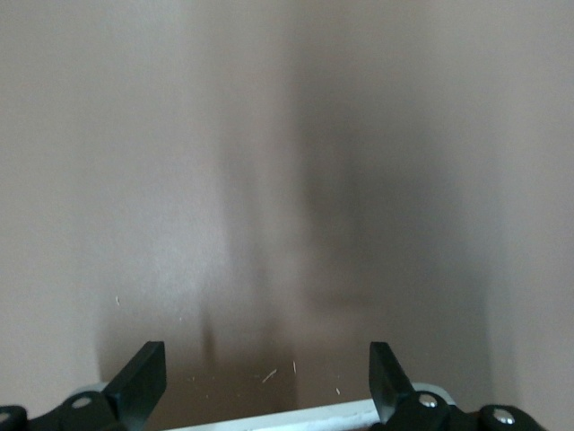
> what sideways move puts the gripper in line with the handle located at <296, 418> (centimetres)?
Right: 1.4 centimeters.
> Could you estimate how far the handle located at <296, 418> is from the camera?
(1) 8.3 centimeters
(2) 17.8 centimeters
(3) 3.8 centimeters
2
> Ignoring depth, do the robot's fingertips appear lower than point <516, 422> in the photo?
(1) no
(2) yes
1
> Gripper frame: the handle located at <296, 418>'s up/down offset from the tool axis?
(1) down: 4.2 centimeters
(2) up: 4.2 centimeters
1
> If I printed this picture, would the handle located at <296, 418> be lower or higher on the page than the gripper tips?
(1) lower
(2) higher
1
